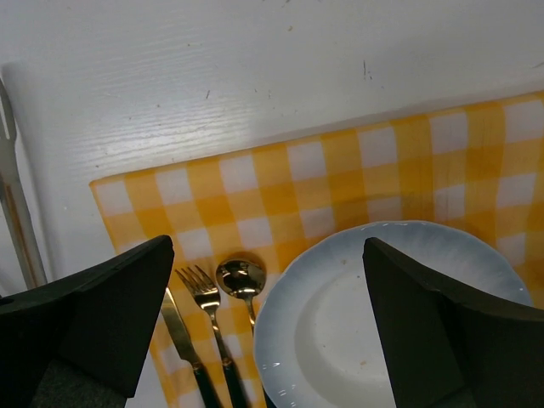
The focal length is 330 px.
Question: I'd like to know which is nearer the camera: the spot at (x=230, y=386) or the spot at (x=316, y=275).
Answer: The spot at (x=316, y=275) sits closer.

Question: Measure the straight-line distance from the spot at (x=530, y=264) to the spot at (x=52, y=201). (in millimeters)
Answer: Roughly 393 millimeters in a straight line.

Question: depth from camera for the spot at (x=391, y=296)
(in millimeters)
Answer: About 111 millimeters.

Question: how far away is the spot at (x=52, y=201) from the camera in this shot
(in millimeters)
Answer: It's about 275 millimeters away.

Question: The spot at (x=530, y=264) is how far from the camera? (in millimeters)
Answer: Maybe 263 millimeters.

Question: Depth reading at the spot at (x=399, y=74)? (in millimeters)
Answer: Looks like 236 millimeters.

